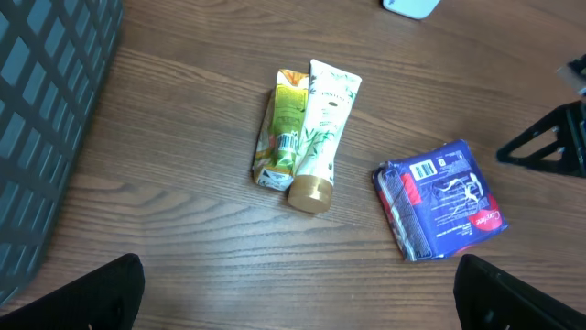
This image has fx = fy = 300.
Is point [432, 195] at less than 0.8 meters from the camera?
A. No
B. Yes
B.
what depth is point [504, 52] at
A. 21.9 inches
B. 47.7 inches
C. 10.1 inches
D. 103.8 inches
A.
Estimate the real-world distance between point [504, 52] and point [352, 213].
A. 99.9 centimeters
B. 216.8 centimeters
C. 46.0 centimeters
C.
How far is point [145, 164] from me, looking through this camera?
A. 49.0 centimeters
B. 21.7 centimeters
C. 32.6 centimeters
C.
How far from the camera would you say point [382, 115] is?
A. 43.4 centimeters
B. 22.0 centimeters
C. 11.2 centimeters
A.
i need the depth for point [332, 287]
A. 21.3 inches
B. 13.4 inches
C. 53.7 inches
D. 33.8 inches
B.
